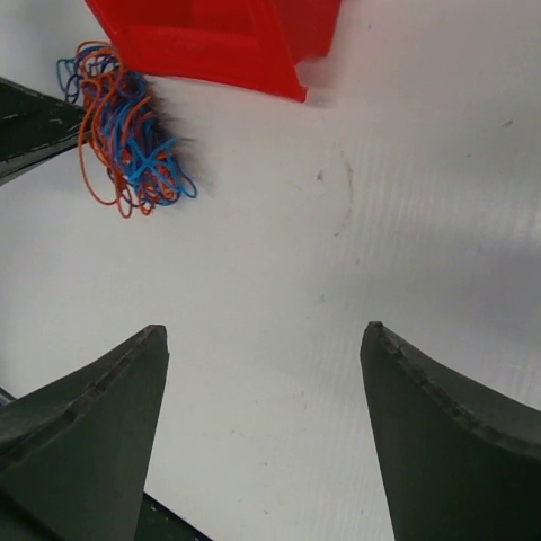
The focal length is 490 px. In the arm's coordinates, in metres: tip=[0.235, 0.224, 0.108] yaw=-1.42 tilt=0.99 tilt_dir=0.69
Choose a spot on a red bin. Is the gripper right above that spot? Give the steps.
Red bin: pixel (233, 42)
Going straight down, the gripper lands at: (386, 293)
Offset right in the image ≈ -0.053 m
Offset up in the image ≈ 0.110 m
Image right, in the arm's axes = (cos(yaw), sin(yaw)) = (cos(-1.42), sin(-1.42)) = (0.150, -0.989)
Image up, in the arm's axes = (-sin(yaw), cos(yaw)) = (0.989, 0.150)
Move = offset right * image right + offset up * image up = -0.053 * (0.150, -0.989) + 0.110 * (0.989, 0.150) = (0.101, 0.069) m
Target = tip + move = (0.235, 0.224) + (0.101, 0.069) = (0.336, 0.293) m
Distance to move = sqrt(0.101^2 + 0.069^2) = 0.122 m
Lined up (within 0.02 m)? 0.122 >= 0.02, so no
